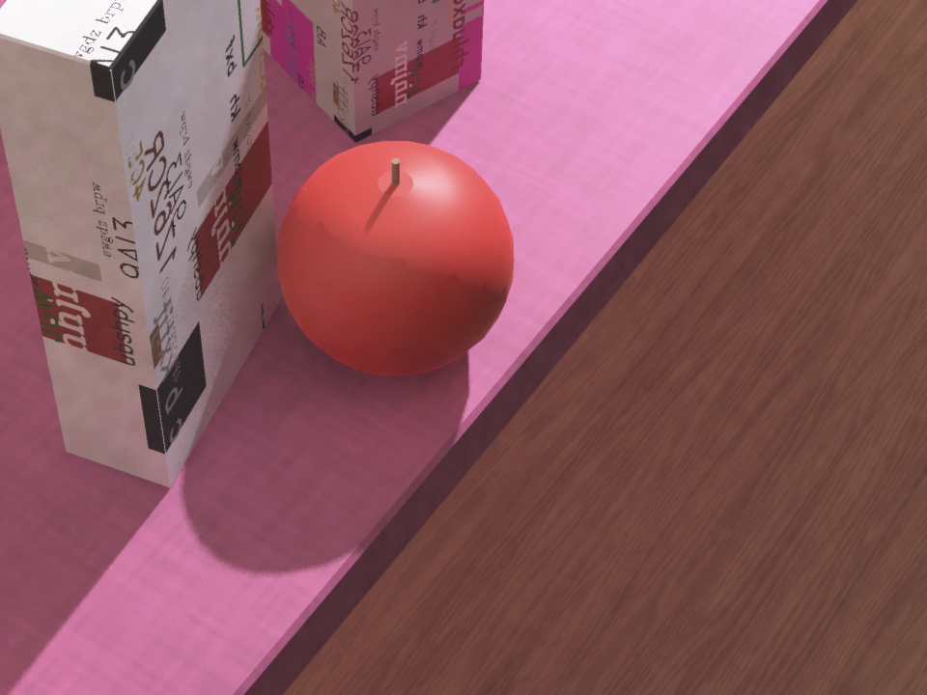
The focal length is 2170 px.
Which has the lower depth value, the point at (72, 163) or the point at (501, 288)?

The point at (72, 163).

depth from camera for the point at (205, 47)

61 centimeters.

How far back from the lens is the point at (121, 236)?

61 centimeters.

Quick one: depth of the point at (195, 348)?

68 centimeters.

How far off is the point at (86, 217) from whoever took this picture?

61 centimeters.

